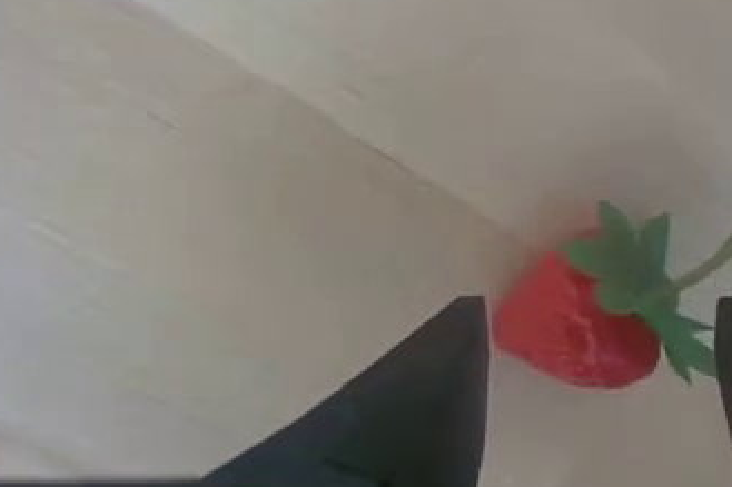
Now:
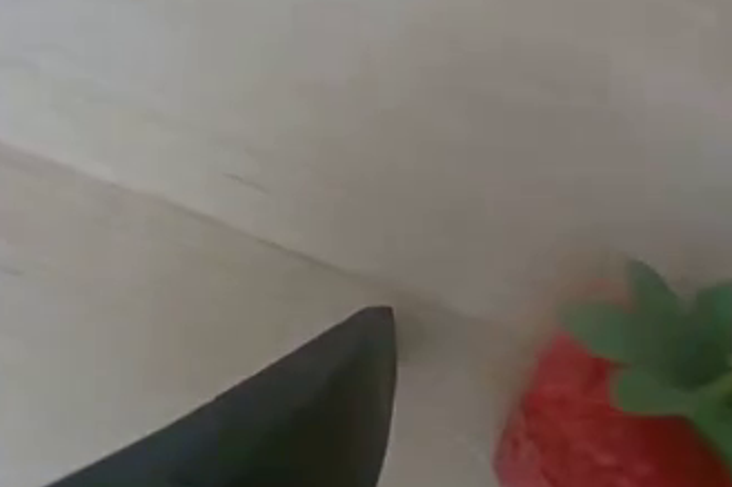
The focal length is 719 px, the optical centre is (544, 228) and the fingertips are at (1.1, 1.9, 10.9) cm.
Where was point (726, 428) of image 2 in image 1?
[660, 317]
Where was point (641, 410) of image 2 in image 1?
[612, 310]
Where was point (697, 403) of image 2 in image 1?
[644, 303]
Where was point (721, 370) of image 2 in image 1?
[660, 280]
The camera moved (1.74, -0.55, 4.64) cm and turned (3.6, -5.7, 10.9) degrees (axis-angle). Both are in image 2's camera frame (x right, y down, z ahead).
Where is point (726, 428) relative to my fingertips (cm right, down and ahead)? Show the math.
Match in image 1: (660, 317)
Lens distortion: small
Corrected for the turn = (660, 317) rotated by (-3.6, 5.7, -10.9) degrees = (756, 334)
Parallax in y = 334 − 428 = -94 px
Pixels from centre = 334 − 228 = 106 px
Depth = (focal length × move down − pixels from centre × move ahead) ÷ parallax = (719 × (-0.55) − 106 × 4.64) ÷ (-94) = (-395.45 − 491.84) ÷ (-94) = -887.29 ÷ (-94) = 9.4 cm
Right of the camera = (x − centre x) × depth ÷ focal length = (726 − 544) × 9.4 ÷ 719 = 2.4 cm
Down from the camera = (y − centre y) × depth ÷ focal length = (428 − 228) × 9.4 ÷ 719 = 2.6 cm
From the fingertips = (right, down, depth) − fingertips = (2.4, 2.6, 9.4) − (1.1, 1.9, 10.9) = (1.3, 0.7, -1.5) cm
Between the fingers? yes
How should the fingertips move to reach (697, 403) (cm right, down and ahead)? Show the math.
Match in image 1: (644, 303)
Lens distortion: small
Corrected for the turn = (644, 303) rotated by (-3.6, 5.7, -10.9) degrees = (736, 323)
Parallax in y = 323 − 403 = -80 px
Pixels from centre = 323 − 228 = 95 px
Depth = (focal length × move down − pixels from centre × move ahead) ÷ parallax = (719 × (-0.55) − 95 × 4.64) ÷ (-80) = (-395.45 − 440.8) ÷ (-80) = -836.25 ÷ (-80) = 10.5 cm
Right of the camera = (x − centre x) × depth ÷ focal length = (697 − 544) × 10.5 ÷ 719 = 2.2 cm
Down from the camera = (y − centre y) × depth ÷ focal length = (403 − 228) × 10.5 ÷ 719 = 2.6 cm
From the fingertips = (right, down, depth) − fingertips = (2.2, 2.6, 10.5) − (1.1, 1.9, 10.9) = (1.1, 0.7, -0.4) cm
Between the fingers? yes
